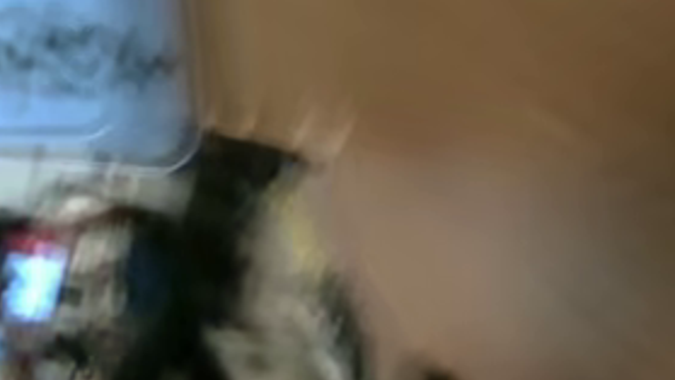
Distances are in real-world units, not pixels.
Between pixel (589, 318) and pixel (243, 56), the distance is 21.4 in.
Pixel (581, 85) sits 19.9 in from the camera.
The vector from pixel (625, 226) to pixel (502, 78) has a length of 7.7 in.
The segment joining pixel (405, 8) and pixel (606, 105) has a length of 14.4 in.
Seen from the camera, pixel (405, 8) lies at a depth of 31.8 in.
